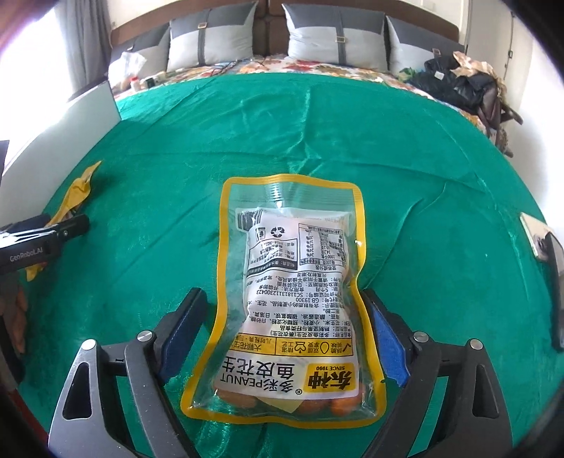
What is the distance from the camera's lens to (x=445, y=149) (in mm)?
223

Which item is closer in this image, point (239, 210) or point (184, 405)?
point (184, 405)

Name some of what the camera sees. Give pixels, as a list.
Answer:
- yellow pack [76,190]

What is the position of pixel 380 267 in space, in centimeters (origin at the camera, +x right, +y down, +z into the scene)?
(6.5, 2.2, 12.8)

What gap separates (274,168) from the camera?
0.19 metres

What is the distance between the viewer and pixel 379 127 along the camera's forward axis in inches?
9.52

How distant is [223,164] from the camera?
193 mm

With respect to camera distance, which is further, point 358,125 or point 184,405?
point 358,125

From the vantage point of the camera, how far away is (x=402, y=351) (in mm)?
63

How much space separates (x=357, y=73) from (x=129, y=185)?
1020 mm

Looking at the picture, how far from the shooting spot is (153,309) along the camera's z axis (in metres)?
0.11

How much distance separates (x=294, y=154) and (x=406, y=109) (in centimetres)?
28.4

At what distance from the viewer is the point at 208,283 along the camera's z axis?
0.409 feet

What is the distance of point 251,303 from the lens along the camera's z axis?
0.10 m

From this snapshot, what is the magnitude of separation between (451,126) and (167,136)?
0.49 m

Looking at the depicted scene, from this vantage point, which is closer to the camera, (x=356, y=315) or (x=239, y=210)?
(x=356, y=315)

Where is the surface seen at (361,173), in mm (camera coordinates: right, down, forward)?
(73, -53, 181)

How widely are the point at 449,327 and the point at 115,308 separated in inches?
8.80
